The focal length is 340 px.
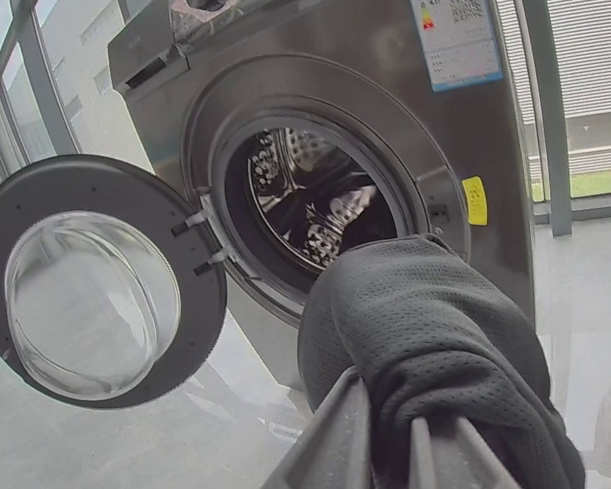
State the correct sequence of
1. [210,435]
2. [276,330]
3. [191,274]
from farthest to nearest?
[210,435], [276,330], [191,274]

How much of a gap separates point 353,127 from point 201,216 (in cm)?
32.0

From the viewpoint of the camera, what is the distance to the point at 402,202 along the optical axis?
0.36m

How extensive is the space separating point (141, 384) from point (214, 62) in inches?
21.31

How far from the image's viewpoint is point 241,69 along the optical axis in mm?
377

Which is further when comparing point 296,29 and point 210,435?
point 210,435

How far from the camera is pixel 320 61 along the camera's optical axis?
318 mm

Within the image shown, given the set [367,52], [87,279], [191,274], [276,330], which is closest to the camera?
[367,52]

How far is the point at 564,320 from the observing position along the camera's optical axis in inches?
24.55

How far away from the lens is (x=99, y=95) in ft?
6.14

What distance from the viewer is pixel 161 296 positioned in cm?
54.6

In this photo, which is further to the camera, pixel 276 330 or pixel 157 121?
pixel 276 330

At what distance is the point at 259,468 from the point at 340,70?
754mm

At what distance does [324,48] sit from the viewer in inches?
12.01

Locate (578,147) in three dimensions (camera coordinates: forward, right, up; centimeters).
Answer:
(77.7, 82.6, 27.8)

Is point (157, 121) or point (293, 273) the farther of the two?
point (293, 273)

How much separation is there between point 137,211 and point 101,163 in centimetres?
9.1

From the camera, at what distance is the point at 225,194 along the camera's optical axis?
52.0 cm

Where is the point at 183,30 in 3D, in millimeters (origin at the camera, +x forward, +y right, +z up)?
(374, -169, 263)

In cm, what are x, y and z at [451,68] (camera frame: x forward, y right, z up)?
(25.2, 12.6, 15.6)

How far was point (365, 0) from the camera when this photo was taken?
0.25 meters

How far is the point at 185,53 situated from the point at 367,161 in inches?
11.26

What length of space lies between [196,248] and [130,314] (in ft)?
0.48
